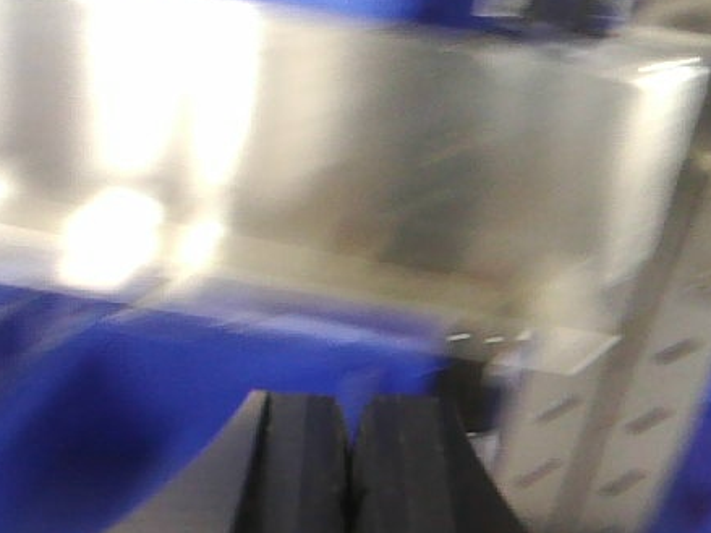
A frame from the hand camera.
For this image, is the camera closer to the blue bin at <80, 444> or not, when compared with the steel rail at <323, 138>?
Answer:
no
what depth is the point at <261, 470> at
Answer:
0.094 metres
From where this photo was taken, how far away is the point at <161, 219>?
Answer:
0.275 metres
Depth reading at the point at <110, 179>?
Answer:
0.271 metres
